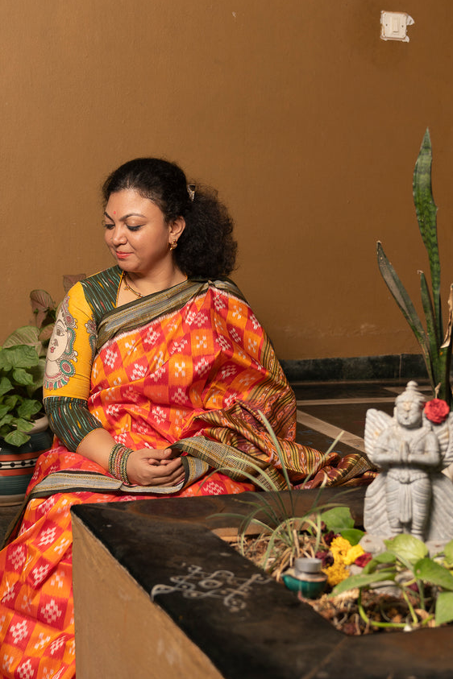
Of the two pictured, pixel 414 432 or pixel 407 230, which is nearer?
pixel 414 432

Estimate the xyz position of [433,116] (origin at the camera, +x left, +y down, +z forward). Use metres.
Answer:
(-1.12, -1.20, 5.07)

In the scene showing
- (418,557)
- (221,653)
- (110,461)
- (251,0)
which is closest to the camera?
(221,653)

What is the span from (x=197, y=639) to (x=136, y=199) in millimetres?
1613

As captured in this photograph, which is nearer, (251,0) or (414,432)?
(414,432)

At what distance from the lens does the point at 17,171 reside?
13.5 ft

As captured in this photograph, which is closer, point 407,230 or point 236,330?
point 236,330

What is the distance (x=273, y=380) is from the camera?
2.72 m

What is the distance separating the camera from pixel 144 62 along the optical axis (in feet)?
14.2

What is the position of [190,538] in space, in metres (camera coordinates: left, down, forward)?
(0.05, 0.30, 1.42)

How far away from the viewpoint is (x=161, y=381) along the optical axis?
98.1 inches

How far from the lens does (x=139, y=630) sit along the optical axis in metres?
1.30

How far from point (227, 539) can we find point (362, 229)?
367 centimetres

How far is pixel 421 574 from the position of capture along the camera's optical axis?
1.20 m

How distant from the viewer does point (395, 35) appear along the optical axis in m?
4.91

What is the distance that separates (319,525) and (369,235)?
3.71 metres

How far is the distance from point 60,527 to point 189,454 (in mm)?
383

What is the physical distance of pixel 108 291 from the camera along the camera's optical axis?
258 cm

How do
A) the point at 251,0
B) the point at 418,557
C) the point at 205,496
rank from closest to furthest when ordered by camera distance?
the point at 418,557, the point at 205,496, the point at 251,0

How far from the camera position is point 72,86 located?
4184mm

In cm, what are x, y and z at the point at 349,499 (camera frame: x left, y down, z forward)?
(-22, 29, 169)

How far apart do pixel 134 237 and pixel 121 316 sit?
22cm

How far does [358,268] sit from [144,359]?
2717mm
